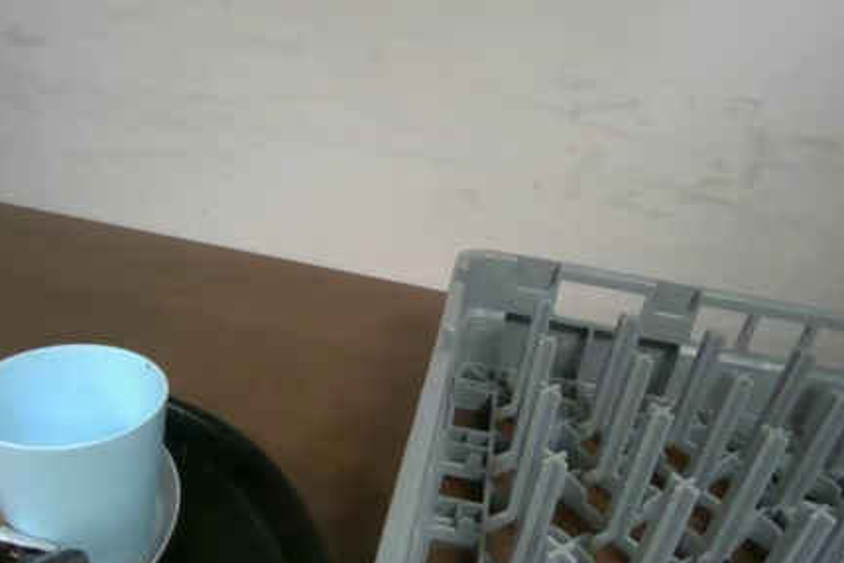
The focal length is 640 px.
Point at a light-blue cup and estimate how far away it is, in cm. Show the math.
Pixel: (63, 406)
Opposite edges: (50, 539), (69, 345)
Apparent size = sqrt((69 - 50)^2 + (539 - 345)^2) = 195 px
Real size: about 8.5 cm
Depth = focal length * real size / apparent size = 640 * 8.5 / 195 = 27.9 cm
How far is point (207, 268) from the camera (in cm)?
61.7
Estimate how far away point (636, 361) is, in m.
0.398
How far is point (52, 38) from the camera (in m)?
0.610
